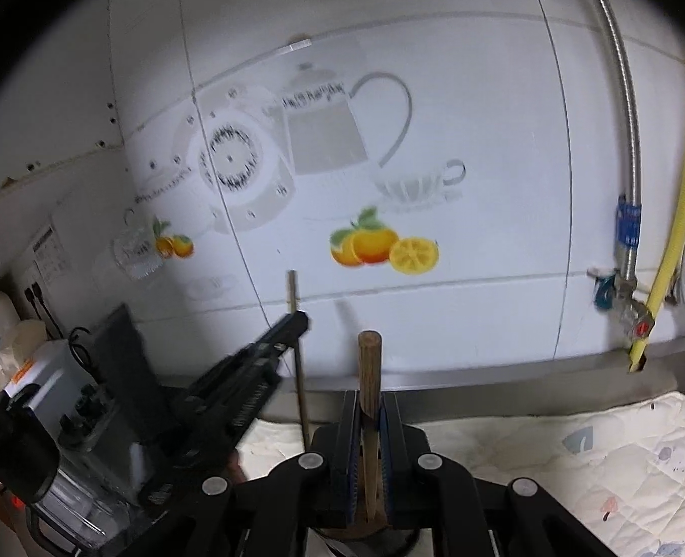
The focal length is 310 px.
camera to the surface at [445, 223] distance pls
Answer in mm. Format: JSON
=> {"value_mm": 257}
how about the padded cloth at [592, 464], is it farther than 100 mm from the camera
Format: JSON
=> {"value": true}
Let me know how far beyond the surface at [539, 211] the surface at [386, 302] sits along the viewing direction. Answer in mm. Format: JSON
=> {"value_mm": 76}
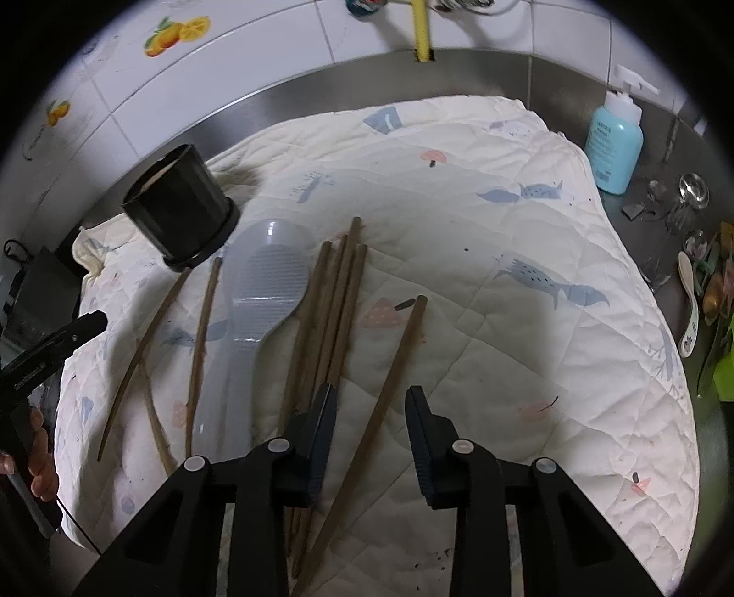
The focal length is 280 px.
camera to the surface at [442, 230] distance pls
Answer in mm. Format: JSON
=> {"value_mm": 213}
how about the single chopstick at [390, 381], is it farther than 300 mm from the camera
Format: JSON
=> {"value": false}
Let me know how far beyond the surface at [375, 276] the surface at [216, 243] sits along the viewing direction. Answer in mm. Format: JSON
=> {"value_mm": 62}
